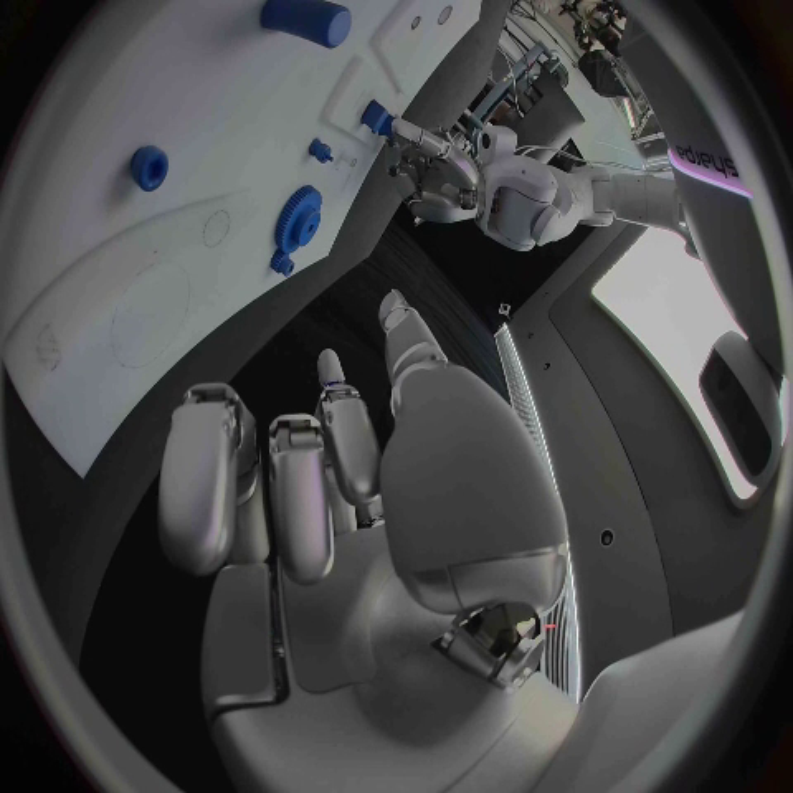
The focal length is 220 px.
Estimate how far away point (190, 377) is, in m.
0.174
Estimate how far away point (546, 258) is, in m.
2.340
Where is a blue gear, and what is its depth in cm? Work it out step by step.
Location: (298, 222)
Edge pixels: (284, 251), (315, 189)
Size in the image = sqrt((315 - 284)^2 + (251 - 189)^2) = 69 px
Actual size ≈ 5.7 cm
Depth = focal length * actual size / size in the image = 220 * 5.7 / 69 = 18.2 cm
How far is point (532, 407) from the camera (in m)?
1.963
